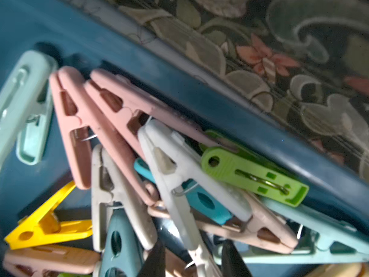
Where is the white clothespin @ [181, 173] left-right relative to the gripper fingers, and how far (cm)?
left 0.5cm

